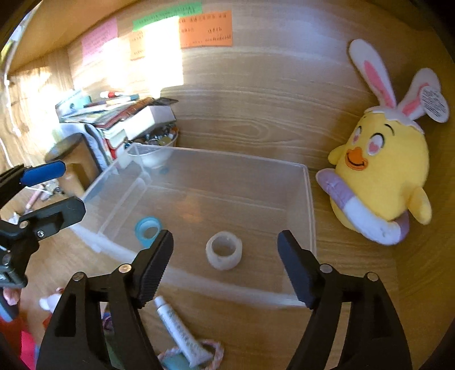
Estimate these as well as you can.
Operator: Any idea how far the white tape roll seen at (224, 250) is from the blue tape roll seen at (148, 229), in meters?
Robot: 0.104 m
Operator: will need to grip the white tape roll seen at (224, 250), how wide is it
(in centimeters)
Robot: 3.8 cm
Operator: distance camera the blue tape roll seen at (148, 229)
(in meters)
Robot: 0.211 m
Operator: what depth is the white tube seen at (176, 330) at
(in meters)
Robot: 0.121 m
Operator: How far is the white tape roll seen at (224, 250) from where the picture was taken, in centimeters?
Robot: 18.8 cm
